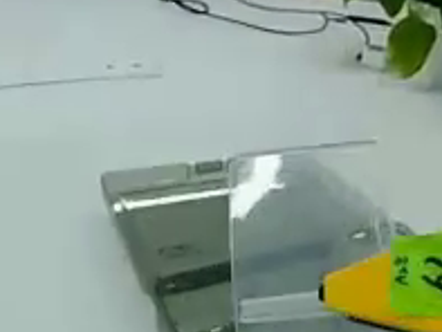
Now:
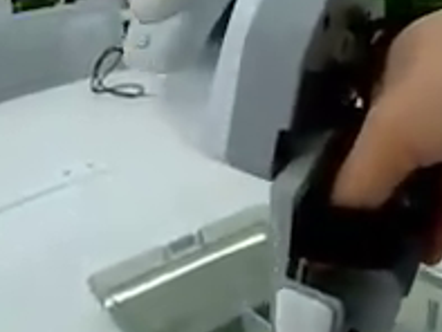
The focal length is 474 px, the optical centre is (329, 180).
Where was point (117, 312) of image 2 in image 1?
[123, 219]
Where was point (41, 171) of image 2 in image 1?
[85, 59]
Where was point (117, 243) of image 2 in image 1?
[143, 149]
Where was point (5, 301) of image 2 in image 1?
[12, 176]
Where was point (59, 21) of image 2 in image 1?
out of view
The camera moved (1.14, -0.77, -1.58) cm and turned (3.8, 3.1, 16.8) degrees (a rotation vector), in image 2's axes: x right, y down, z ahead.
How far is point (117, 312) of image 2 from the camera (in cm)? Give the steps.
Match in image 1: (123, 219)
Lens distortion: too large to triangulate
Depth by eye ≈ 26.8 cm
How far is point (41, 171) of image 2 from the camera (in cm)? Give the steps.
Match in image 1: (85, 59)
Lens distortion: too large to triangulate
Depth by eye ≈ 53.3 cm
